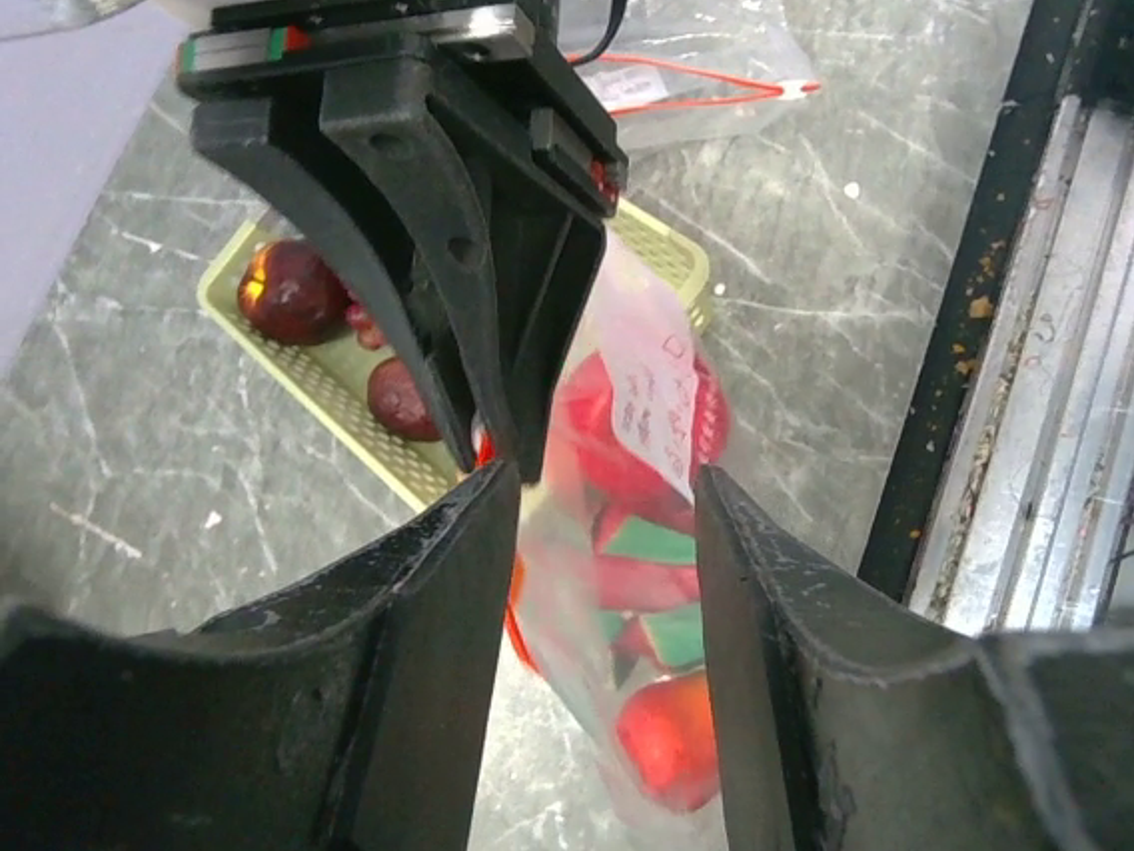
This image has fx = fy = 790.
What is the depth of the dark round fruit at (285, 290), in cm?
50.1
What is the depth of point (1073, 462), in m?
0.427
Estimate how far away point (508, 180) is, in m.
0.193
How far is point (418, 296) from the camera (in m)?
0.206
